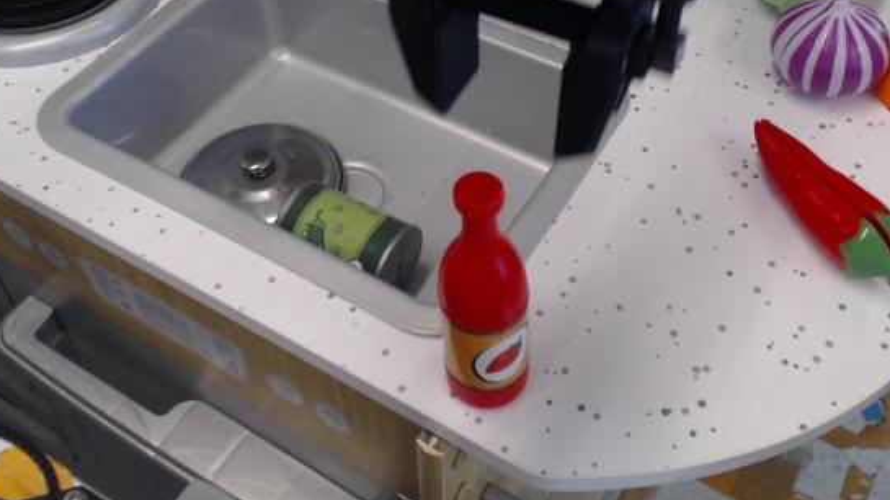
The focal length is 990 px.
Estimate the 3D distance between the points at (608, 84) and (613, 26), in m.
0.02
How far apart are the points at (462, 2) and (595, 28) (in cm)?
4.6
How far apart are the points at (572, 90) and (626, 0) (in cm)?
3.0
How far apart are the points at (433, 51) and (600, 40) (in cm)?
6.1
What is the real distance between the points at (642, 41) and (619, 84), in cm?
1.5
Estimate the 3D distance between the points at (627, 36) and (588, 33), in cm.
1.1
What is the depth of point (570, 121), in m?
0.29
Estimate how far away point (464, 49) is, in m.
0.33
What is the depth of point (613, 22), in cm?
27.1
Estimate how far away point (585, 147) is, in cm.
29.8
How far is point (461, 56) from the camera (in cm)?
32.8
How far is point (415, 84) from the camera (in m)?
0.32
